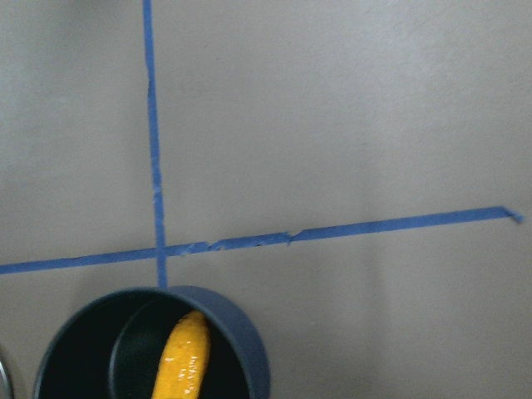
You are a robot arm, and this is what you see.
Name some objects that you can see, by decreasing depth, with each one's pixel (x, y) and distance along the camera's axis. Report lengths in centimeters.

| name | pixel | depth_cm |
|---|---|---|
| blue tape | [160, 254] | 37.9 |
| dark blue bowl | [113, 347] | 36.7 |
| blue tape | [499, 212] | 32.4 |
| yellow plastic object | [183, 364] | 31.9 |

